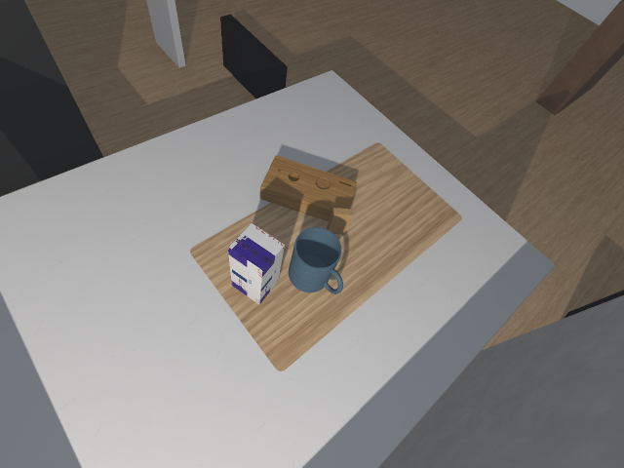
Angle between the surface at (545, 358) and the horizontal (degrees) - 90°
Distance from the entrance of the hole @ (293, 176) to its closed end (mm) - 12 mm
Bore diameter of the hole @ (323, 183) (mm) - 36 mm
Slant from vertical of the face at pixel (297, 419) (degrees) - 90°
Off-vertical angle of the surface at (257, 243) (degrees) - 90°
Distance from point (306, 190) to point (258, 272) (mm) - 287 mm
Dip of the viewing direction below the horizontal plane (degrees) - 58°
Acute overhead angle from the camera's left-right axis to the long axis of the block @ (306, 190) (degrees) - 16°
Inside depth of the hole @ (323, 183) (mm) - 6 mm
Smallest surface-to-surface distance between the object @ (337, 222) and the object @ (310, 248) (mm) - 64 mm
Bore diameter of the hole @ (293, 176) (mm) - 26 mm
